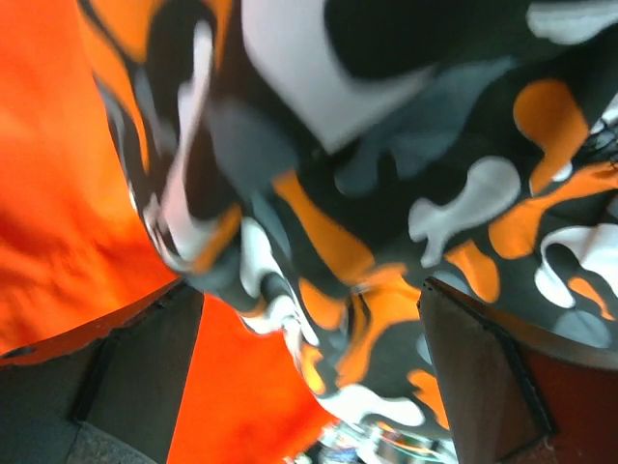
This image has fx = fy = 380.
Input: Now find how far point [180, 244] is from point [551, 260]. Report lengths in cm. A rough figure will do. Tell me briefly.
Output: Roughly 14 cm.
Input: Work out how far point [312, 210] is from the camera's viewpoint. Report lengths in cm. A rough figure will do. Tell me briefly.
Output: 11 cm from the camera.
Input: how far away is point [551, 260] from the camera in this shot
Report lengths in cm. A rough figure will do. Tell me briefly.
Output: Somewhere near 15 cm.
Input: From the camera, how far is point [41, 240], in cm? A rough figure will do. Tell me briefly.
Output: About 18 cm.
Input: Tell me how far it is between point [573, 304] and point [113, 108]. Report lengths in cm. A rough figure will do. Answer in a sentence.
Output: They're about 18 cm apart.
Input: Estimate how far from the lens point [241, 435] is. Report lengths in cm. A rough figure will do. Tell me briefly.
Output: Depth: 33 cm.
Input: For this image, determine the depth of point [573, 304]. Report lengths in cm. A rough figure will do. Answer in a sentence.
Output: The camera is 15 cm from point [573, 304].
